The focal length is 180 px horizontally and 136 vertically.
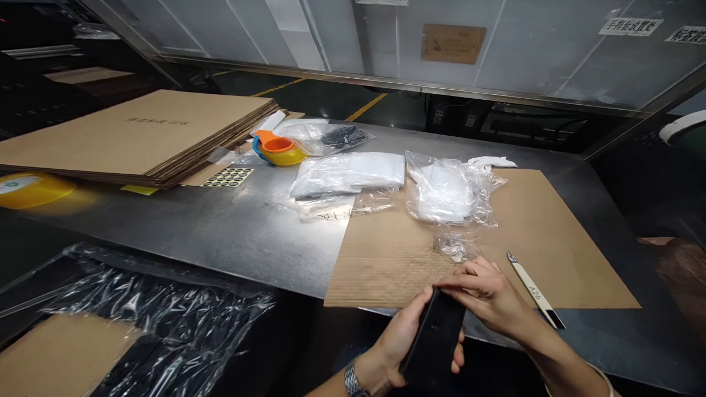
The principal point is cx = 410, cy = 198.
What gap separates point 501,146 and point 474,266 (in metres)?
0.597

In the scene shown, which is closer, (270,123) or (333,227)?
(333,227)

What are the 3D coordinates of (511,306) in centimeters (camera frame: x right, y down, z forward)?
(10.6, 15.0, 18.4)

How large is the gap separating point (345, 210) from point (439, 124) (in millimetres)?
729

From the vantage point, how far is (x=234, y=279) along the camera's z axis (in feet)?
1.146

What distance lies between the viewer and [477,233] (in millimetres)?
386

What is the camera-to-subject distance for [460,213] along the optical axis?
40.2 cm

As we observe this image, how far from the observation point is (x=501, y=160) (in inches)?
21.75

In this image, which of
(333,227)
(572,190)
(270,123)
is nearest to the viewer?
(333,227)

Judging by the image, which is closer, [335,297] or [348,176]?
[335,297]

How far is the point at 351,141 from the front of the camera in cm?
55.5

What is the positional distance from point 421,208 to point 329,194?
0.231 m

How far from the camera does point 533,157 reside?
596mm

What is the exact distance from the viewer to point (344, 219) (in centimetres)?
40.3

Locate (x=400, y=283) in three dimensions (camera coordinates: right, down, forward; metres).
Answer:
(-0.017, 0.205, 0.317)

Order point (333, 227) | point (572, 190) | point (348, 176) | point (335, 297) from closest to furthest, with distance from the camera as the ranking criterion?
point (335, 297), point (333, 227), point (348, 176), point (572, 190)

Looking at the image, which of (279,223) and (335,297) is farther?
(279,223)

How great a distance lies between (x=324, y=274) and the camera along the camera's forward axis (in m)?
0.323

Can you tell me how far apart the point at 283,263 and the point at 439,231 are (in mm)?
312

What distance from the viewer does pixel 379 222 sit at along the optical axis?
0.391 meters

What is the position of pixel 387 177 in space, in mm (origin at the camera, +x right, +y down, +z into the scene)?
(-57, -68, 440)

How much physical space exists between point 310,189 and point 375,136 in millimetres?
344

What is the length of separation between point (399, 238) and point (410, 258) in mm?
58
